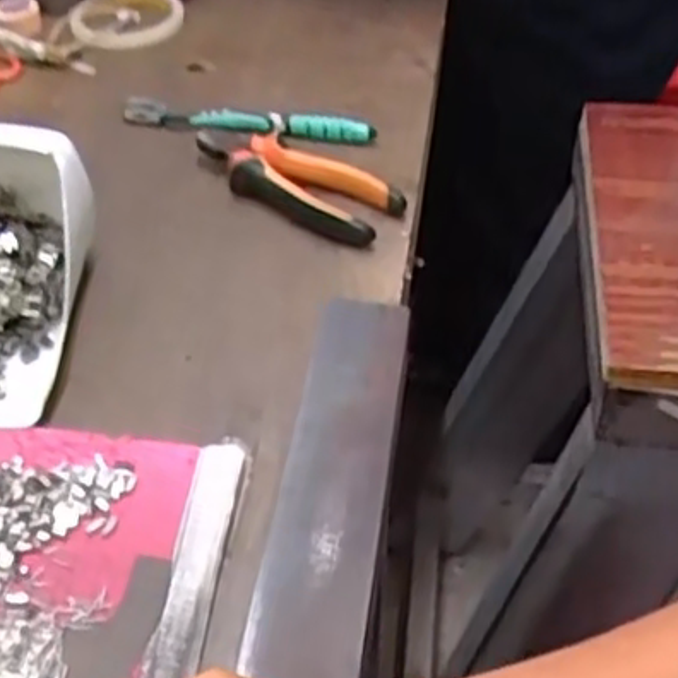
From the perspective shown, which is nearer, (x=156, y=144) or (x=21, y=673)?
(x=21, y=673)

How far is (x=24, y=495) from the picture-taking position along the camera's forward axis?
0.461 m

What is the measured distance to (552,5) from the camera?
0.882 meters

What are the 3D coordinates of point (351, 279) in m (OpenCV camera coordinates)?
(0.007, -0.034, 0.587)

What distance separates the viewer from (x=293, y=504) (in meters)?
0.470

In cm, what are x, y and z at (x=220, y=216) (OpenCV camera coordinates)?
(-7.7, -8.0, 65.0)

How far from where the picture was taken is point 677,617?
0.416 metres

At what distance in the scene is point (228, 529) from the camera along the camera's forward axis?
0.458 m

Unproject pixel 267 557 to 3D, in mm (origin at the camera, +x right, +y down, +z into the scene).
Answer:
(-31, 95, 448)

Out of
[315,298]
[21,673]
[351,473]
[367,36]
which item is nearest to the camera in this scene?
[21,673]

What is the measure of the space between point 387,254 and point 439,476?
65.3 cm

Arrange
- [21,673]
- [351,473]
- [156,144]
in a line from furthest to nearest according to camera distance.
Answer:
[156,144], [351,473], [21,673]

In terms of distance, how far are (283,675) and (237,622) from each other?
1.22 inches

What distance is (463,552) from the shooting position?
1.271m

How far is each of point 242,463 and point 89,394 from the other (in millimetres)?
105

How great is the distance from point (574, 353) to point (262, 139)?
42.9 centimetres

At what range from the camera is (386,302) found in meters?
0.575

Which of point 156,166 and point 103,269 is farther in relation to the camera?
point 156,166

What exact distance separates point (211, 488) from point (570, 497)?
11.72 inches

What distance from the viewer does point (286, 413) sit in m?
0.513

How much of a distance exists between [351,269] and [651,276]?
19.8cm

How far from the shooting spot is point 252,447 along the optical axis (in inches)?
20.01

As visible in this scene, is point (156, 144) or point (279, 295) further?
point (156, 144)
